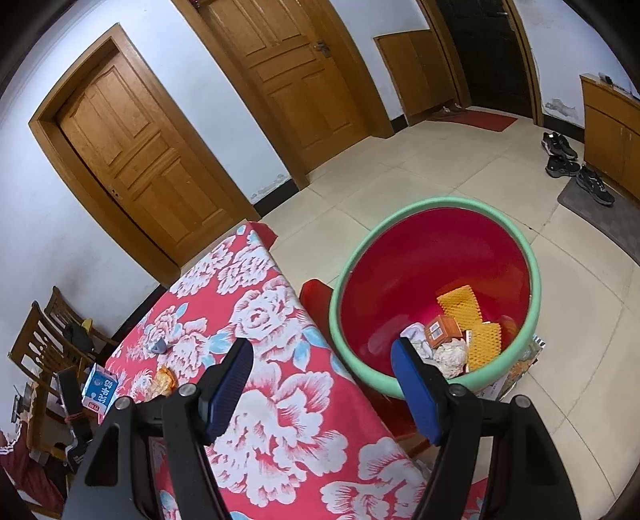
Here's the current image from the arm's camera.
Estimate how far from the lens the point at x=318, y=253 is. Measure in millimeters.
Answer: approximately 1229 millimeters
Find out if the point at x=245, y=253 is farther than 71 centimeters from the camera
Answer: no
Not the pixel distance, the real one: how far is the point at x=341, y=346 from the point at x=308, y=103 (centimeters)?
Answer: approximately 200.4 centimeters
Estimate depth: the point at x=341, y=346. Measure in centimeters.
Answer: approximately 24.0 centimeters
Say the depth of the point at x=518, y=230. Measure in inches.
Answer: approximately 7.8 inches
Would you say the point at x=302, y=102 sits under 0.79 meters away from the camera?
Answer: no
